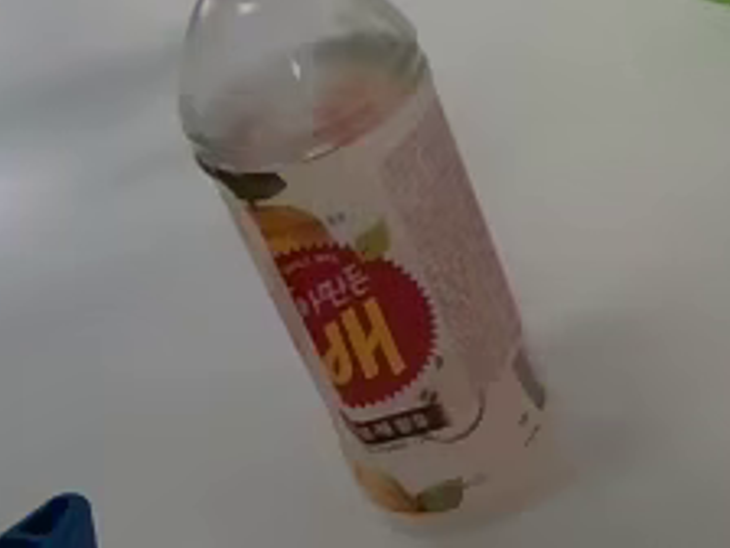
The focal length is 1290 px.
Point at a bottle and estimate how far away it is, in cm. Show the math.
Location: (330, 141)
Edge pixels: (238, 226), (454, 145)
Size in pixels = √((454 − 238)² + (226 − 145)²) = 231 px
Real size ≈ 6.2 cm
Distance = focal length × real size / size in pixels = 1290 × 6.2 / 231 = 34.6 cm
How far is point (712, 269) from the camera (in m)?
0.466
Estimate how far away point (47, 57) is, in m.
0.816
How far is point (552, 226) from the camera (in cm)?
51.3
